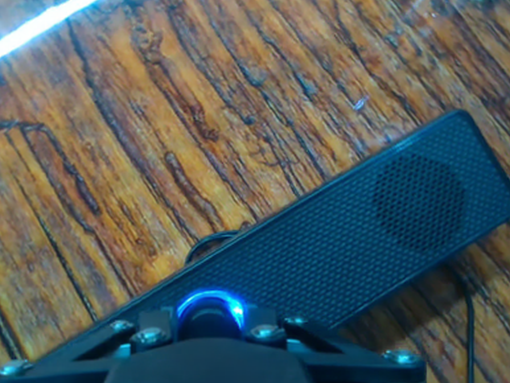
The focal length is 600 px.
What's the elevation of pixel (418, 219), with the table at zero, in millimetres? 62 millimeters.
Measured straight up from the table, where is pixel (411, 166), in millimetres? 62 millimeters.
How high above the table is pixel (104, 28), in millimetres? 0 millimeters.
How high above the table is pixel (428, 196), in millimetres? 62 millimeters.
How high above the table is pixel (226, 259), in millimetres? 61 millimeters.
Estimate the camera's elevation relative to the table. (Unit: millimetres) 333 millimeters.
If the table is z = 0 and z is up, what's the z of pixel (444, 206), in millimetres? 62 millimeters.
